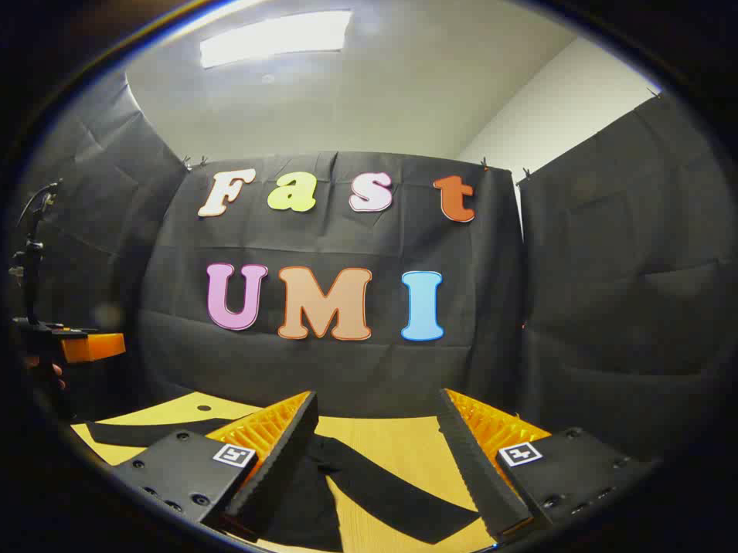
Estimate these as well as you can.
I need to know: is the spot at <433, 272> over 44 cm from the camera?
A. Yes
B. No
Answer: A.
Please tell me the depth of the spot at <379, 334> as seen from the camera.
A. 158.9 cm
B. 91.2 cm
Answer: B.
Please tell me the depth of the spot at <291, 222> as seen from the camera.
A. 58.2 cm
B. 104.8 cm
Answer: B.
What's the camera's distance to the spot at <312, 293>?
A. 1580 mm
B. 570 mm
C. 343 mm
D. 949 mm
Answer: D.
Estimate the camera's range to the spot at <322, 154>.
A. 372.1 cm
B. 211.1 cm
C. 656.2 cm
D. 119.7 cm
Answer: D.
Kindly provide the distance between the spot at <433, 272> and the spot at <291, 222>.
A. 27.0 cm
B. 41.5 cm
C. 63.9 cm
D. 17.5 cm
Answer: C.
